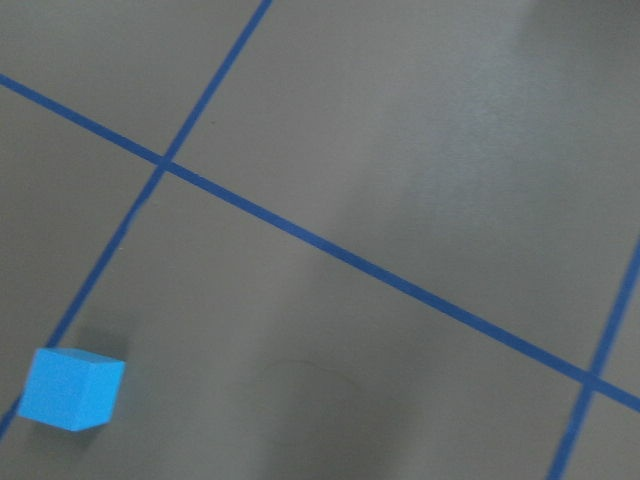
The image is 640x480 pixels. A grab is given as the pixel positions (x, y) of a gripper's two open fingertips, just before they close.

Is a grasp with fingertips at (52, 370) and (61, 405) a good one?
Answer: No

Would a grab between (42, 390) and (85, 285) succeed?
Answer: No

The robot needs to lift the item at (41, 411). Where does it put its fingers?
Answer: [[46, 343], [111, 428]]

